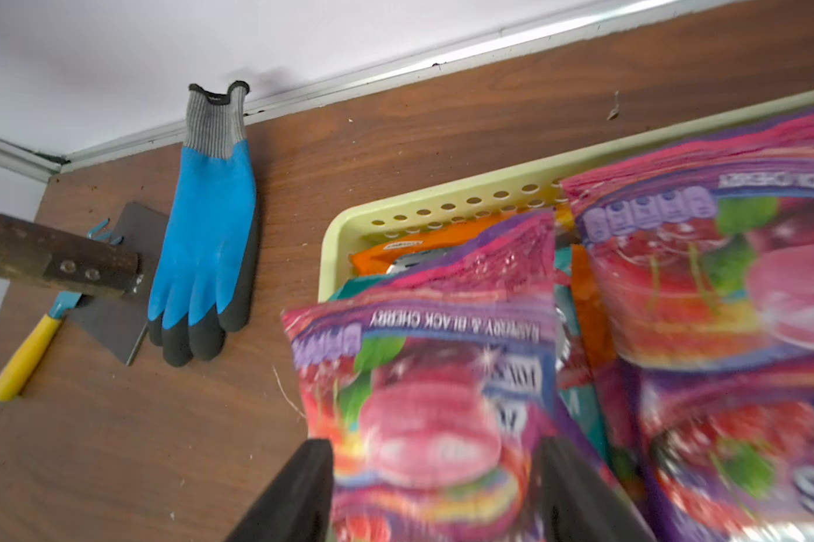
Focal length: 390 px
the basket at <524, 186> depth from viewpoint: 8.0 inches
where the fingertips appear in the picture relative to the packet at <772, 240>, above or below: below
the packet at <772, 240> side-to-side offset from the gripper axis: 4.4 inches to the right
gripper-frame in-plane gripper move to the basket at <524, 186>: 2.1 inches to the right and 0.8 inches up
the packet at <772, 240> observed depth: 4.9 inches
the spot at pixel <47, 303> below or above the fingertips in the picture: above
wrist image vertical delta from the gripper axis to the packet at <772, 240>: 1.3 inches up
